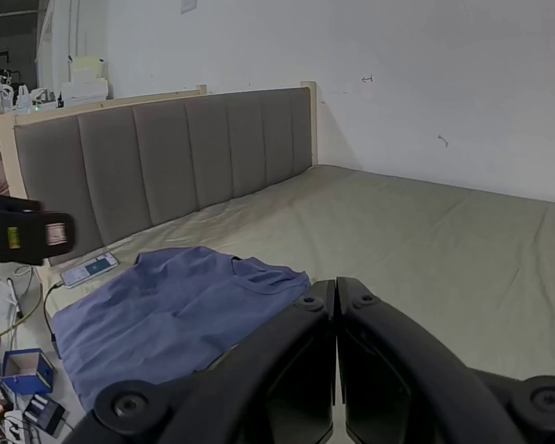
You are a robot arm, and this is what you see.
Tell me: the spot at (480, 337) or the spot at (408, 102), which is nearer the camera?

the spot at (480, 337)

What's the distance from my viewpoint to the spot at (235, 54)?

~60.0 in

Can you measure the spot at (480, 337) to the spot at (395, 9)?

~44.3 in

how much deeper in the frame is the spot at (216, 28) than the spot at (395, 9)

~27.9 in

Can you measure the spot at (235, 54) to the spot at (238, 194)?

~39.0 in

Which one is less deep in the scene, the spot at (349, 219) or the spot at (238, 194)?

the spot at (349, 219)

